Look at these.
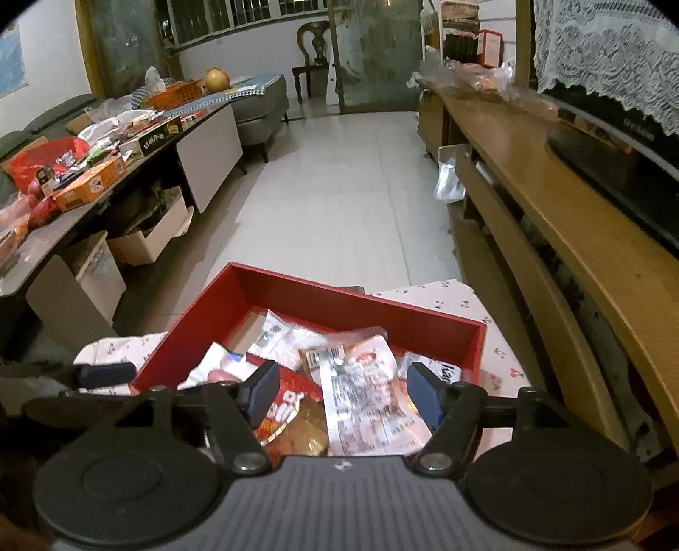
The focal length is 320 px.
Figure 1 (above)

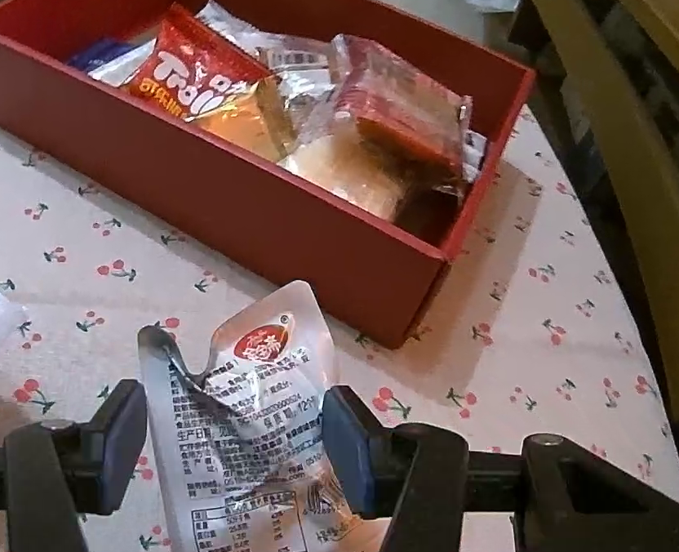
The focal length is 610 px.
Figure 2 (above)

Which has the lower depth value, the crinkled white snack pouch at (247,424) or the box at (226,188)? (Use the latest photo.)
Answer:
crinkled white snack pouch
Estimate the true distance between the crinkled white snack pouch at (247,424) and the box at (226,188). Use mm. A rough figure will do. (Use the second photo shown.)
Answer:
146
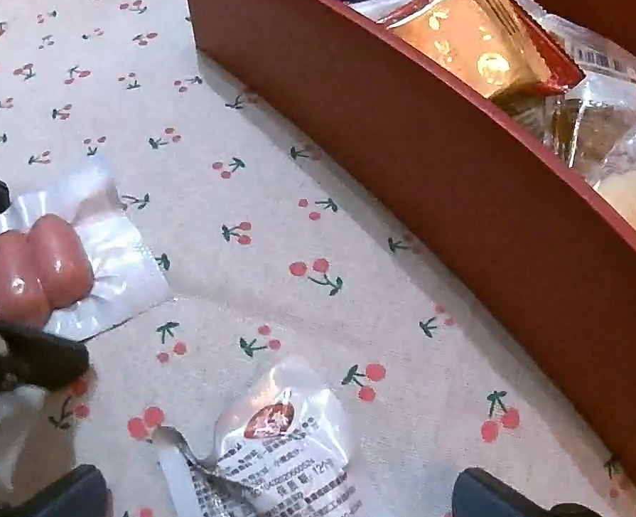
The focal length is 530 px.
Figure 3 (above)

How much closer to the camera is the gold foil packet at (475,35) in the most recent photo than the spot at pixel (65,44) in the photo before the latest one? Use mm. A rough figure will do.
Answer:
165
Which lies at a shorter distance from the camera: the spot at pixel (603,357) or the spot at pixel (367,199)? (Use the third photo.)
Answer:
spot at pixel (603,357)
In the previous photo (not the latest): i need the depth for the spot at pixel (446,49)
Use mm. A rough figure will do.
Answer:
365
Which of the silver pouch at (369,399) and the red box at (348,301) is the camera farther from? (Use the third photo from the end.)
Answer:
red box
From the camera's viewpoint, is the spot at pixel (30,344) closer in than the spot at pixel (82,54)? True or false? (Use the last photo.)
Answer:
True.
